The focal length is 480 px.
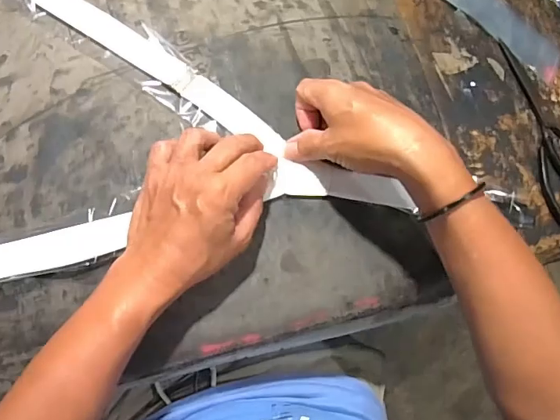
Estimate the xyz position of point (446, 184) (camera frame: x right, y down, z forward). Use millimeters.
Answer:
(114, -20, 315)

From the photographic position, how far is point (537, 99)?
0.473m

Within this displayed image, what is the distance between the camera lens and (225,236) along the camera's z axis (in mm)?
352

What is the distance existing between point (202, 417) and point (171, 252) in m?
0.155

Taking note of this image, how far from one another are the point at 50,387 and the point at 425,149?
300 millimetres

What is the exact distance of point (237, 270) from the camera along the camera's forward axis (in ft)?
1.295

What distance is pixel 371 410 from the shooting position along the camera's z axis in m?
0.437

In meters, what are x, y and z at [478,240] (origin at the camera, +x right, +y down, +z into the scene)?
(0.134, 0.016, 0.304)

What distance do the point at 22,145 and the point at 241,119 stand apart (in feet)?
0.655

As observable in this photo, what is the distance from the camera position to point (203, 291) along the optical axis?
385 mm

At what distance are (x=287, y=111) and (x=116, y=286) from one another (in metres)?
0.221

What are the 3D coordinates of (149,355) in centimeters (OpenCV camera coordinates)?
(-10.6, 11.7, 36.8)

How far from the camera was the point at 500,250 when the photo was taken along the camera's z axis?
0.296 m

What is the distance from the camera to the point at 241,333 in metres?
0.382

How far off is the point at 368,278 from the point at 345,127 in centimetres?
13.4

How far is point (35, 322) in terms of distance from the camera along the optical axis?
358 mm

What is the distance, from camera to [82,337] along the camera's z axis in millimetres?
305

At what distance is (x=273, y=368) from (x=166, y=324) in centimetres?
13.2
